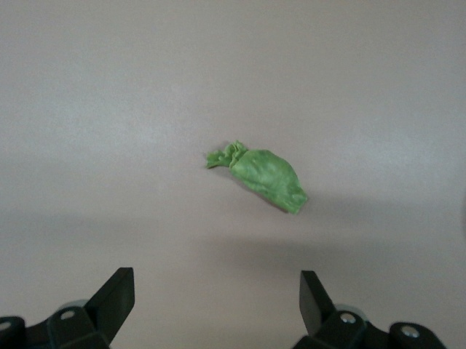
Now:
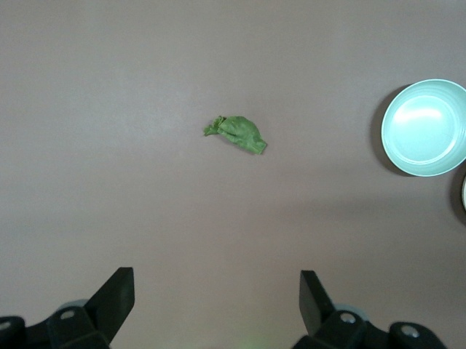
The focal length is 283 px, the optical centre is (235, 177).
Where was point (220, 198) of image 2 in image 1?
[213, 277]
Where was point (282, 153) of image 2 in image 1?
[329, 218]
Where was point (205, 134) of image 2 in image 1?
[208, 165]
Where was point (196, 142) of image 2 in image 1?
[191, 176]
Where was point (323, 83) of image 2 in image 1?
[411, 118]
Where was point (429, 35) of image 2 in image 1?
out of view
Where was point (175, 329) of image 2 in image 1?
out of view
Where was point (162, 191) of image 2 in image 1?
[115, 250]
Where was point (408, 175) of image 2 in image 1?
out of view
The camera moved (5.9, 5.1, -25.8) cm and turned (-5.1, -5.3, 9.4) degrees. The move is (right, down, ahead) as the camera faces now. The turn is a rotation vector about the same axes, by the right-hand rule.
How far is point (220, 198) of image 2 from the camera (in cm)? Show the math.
Same point in image 1: (213, 277)
Lens distortion: small
Without the rotation = (213, 277) rotated by (5.1, 5.3, -9.4) degrees = (253, 250)
Parallax in y = 250 − 198 = 52 px
Pixels from centre = 250 − 177 = 73 px
Depth = (focal length × move down − pixels from centre × move ahead) / parallax = (283 × 5.1 − 73 × (-25.8)) / 52 = (1443.3 − (-1883.4)) / 52 = 3326.7 / 52 = 64.0 cm
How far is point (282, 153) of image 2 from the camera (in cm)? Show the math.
Same point in image 1: (329, 218)
Lens distortion: small
Without the rotation = (329, 218) rotated by (5.1, 5.3, -9.4) degrees = (362, 175)
Parallax in x = 362 − 282 = 80 px
Pixels from centre = 362 − 235 = 127 px
Depth = (focal length × move right − pixels from centre × move ahead) / parallax = (283 × 5.9 − 127 × (-25.8)) / 80 = (1669.7 − (-3276.6)) / 80 = 4946.3 / 80 = 61.8 cm
